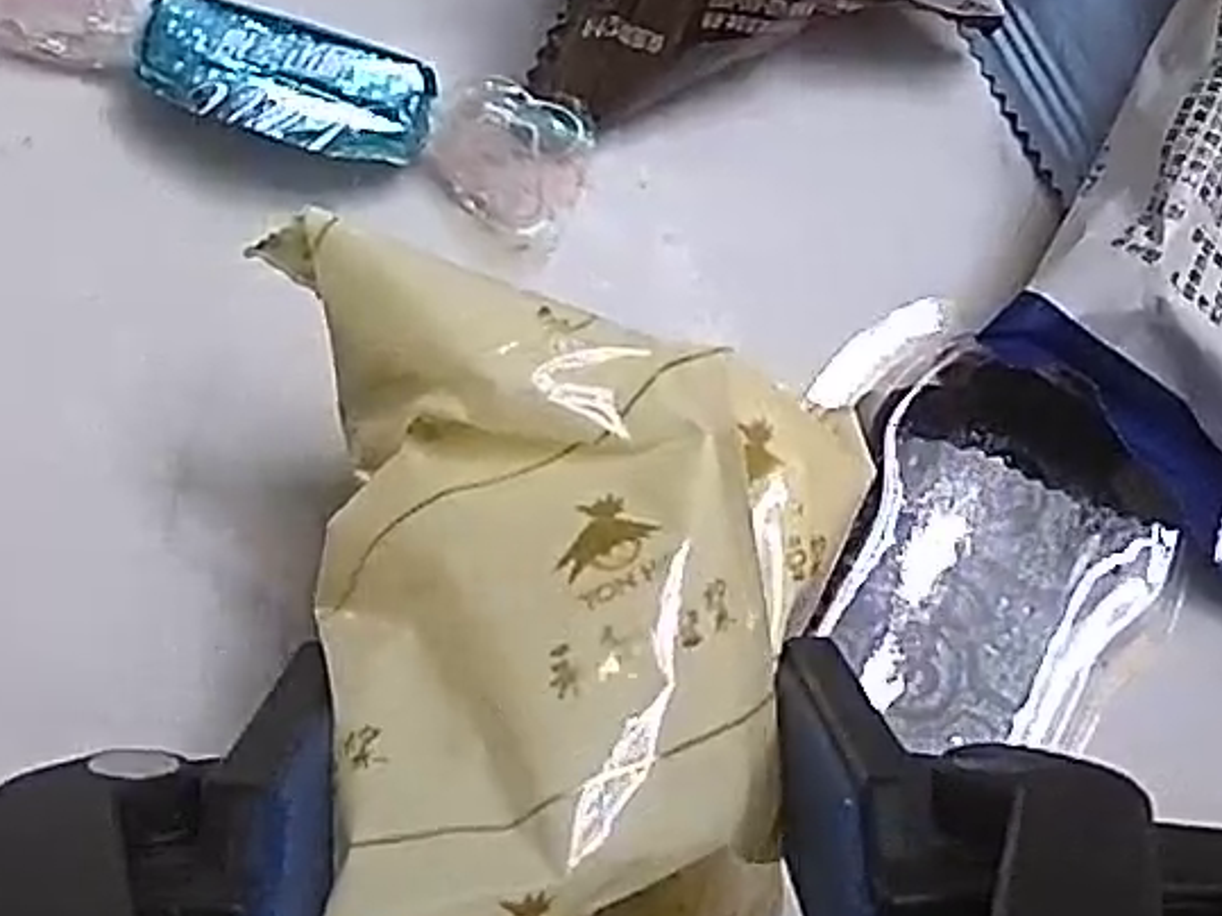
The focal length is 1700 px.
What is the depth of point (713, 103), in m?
0.207
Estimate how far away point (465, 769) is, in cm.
12.5
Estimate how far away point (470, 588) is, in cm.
13.2
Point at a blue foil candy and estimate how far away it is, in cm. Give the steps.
Location: (300, 85)
Edge pixels: (139, 34), (430, 126)
Apparent size = sqrt((430 - 139)^2 + (126 - 34)^2) = 305 px
Actual size ≈ 3.4 cm
Depth = focal length * actual size / apparent size = 1700 * 3.4 / 305 = 19.0 cm
